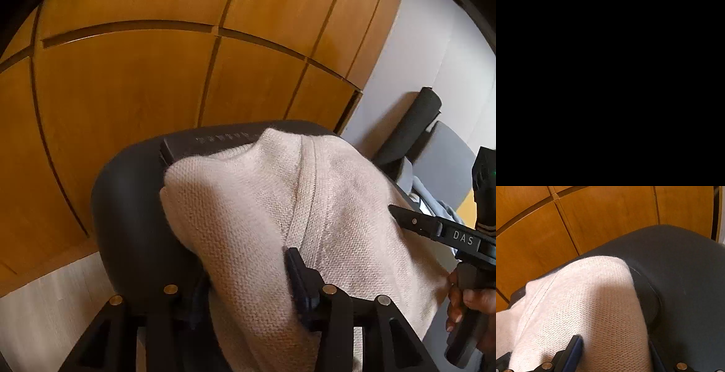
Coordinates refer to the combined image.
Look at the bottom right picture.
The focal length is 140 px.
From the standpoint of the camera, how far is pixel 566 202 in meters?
0.42

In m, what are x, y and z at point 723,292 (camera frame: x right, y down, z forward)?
(0.141, 0.011, 0.135)

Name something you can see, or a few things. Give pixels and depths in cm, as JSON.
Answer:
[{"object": "chair", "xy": [720, 311], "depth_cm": 11.9}]

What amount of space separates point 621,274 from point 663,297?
0.194 ft

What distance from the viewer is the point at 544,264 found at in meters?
0.51

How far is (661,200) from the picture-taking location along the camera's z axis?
1.746 feet

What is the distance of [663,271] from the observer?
191 millimetres

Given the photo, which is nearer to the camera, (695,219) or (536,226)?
(536,226)

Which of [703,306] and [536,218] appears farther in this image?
[536,218]

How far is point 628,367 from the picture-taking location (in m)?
0.07

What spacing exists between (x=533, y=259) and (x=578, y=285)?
0.44 meters

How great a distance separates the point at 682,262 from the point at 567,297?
0.549 feet

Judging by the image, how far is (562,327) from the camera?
0.353 feet

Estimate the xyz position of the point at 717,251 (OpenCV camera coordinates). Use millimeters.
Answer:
(186, -57, 191)

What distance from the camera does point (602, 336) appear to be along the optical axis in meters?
0.09

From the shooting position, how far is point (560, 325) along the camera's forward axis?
0.11 meters

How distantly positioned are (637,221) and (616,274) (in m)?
0.50
